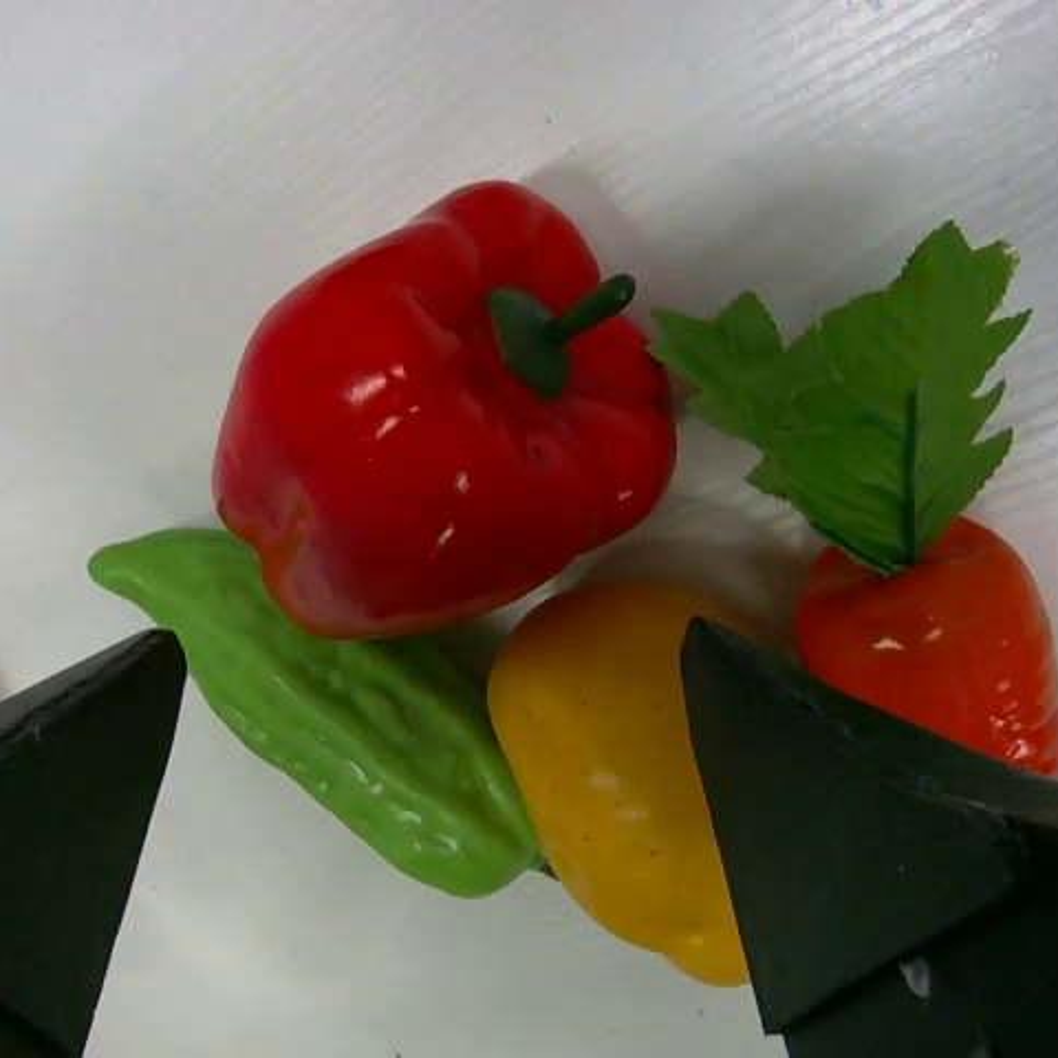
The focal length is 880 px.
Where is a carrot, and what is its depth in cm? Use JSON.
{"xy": [931, 640], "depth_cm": 15.2}
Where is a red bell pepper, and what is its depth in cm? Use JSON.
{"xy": [435, 408], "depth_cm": 13.6}
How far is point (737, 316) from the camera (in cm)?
16.7
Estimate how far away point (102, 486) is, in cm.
25.5
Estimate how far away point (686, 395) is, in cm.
18.5
